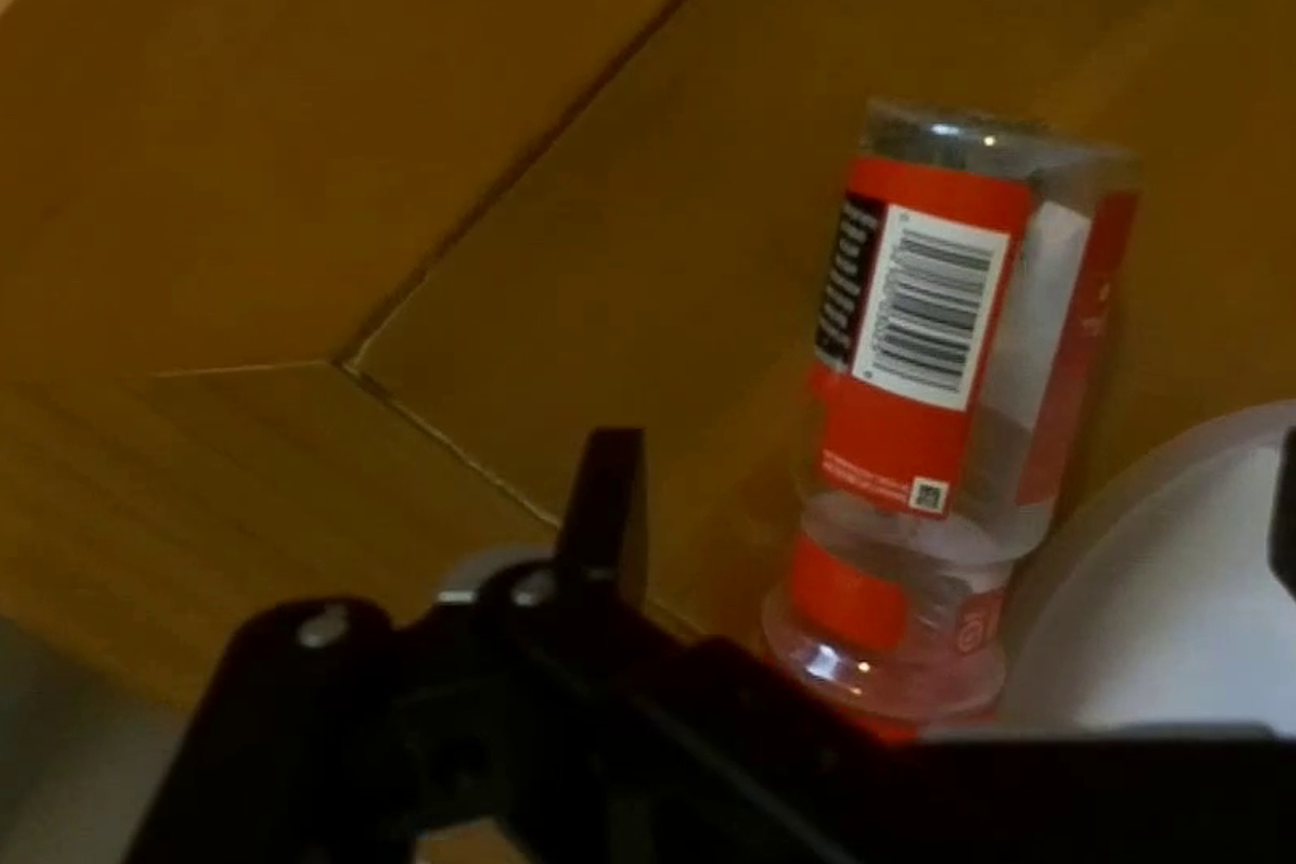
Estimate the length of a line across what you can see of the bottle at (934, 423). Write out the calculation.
Actual span ≈ 5.0 cm
Edges: (810, 390), (1066, 459)
Span in the image = √((1066 - 810)² + (459 - 390)²) = 265 px
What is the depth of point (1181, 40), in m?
0.251
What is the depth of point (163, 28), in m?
0.205
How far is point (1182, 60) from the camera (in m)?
0.253
